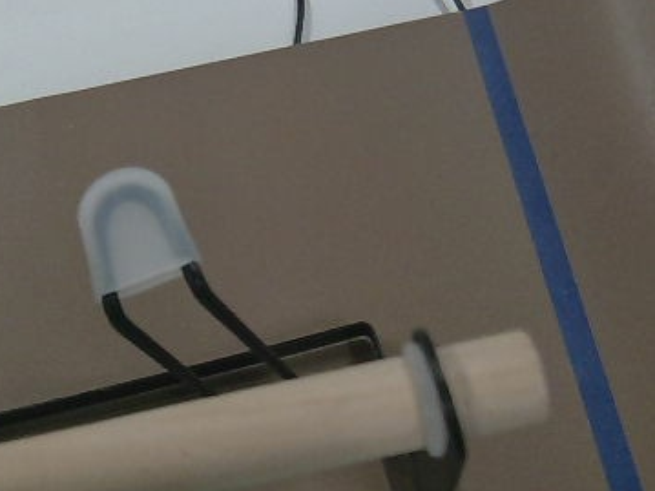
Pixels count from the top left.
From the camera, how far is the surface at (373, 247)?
33.2 centimetres.

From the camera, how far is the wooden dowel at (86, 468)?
12.2 centimetres.

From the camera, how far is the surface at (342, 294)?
32.5 centimetres.

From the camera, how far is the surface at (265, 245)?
33.6 centimetres.

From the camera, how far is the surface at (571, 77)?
35.2 centimetres.

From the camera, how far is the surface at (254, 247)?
33.6 centimetres.

